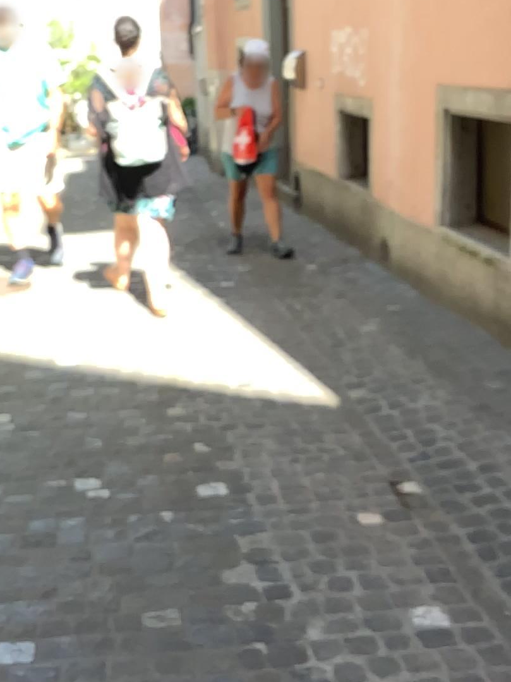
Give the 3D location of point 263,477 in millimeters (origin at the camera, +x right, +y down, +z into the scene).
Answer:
(30, 467, 3541)

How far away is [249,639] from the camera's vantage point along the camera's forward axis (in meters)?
2.57

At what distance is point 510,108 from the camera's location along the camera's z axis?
453 cm

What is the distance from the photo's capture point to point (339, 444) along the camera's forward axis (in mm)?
3820

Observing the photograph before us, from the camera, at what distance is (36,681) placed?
2.37 meters

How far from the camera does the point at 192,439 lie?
3.87 m

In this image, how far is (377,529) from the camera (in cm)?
315

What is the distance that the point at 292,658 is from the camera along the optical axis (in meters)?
2.49

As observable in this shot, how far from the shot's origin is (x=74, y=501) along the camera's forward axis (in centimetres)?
332

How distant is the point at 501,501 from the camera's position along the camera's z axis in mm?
3282
